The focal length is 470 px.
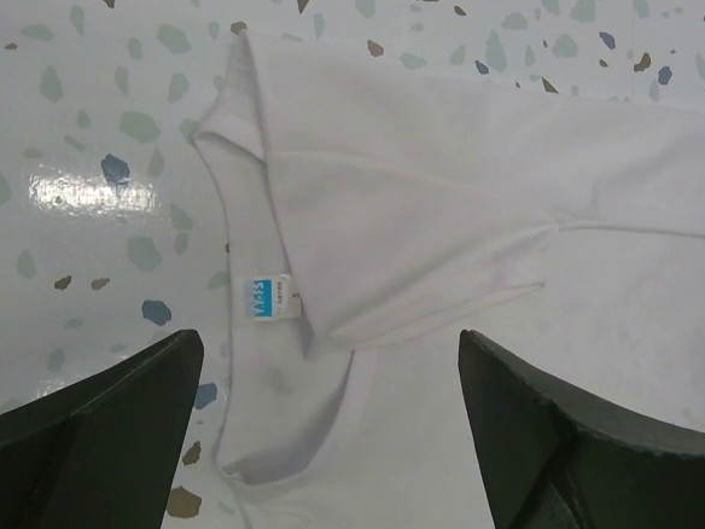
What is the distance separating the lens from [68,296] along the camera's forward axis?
0.233 metres

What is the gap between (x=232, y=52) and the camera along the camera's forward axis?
0.256 m

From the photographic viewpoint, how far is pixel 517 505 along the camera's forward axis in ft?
0.322

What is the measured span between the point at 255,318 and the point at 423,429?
0.408 feet

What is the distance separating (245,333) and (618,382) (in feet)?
0.870

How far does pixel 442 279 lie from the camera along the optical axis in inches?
11.53

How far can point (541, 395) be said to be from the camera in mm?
91

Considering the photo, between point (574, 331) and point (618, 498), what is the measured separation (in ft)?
0.940

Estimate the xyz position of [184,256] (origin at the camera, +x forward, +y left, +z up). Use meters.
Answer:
(0.249, 0.089, 0.004)

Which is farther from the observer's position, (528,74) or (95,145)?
(528,74)

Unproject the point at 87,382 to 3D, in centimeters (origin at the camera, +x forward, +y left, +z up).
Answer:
(9.9, 5.6, -2.5)

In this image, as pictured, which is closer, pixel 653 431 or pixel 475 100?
pixel 653 431

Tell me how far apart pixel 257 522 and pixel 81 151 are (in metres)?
0.218

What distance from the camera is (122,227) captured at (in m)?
0.240

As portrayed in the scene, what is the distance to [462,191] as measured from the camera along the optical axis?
29.7cm

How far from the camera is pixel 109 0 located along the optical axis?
0.780 feet

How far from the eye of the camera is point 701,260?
1.174 feet

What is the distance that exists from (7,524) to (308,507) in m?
0.230

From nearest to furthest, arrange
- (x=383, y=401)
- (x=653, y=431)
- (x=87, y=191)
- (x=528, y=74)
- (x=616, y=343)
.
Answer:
(x=653, y=431) < (x=87, y=191) < (x=383, y=401) < (x=528, y=74) < (x=616, y=343)

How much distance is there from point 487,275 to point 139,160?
215mm

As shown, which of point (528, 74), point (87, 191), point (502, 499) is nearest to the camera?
point (502, 499)

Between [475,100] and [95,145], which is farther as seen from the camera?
[475,100]

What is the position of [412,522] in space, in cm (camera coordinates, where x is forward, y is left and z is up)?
(28.8, -3.7, -15.8)
